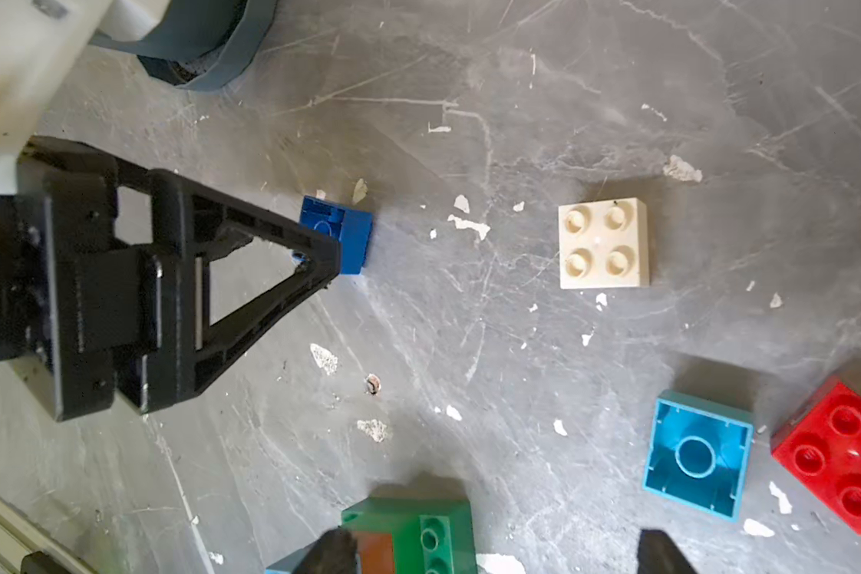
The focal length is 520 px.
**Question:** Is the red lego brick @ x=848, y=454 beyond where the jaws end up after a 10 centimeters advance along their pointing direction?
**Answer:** No

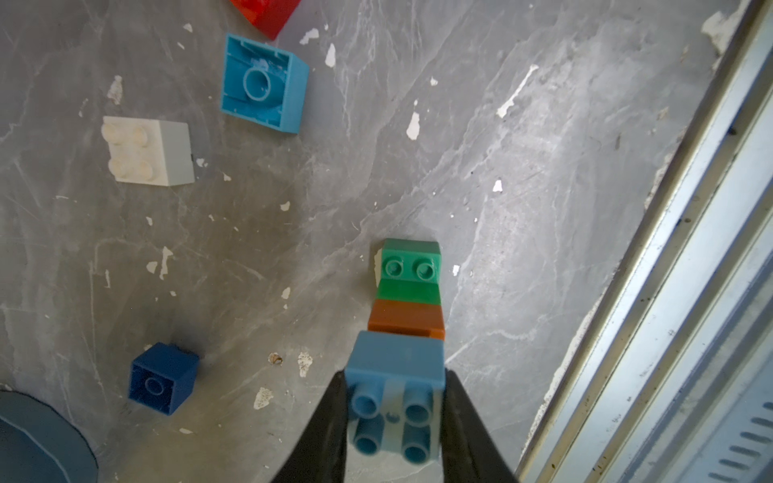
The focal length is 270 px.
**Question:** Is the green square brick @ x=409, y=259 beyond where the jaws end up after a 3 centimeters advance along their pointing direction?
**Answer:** Yes

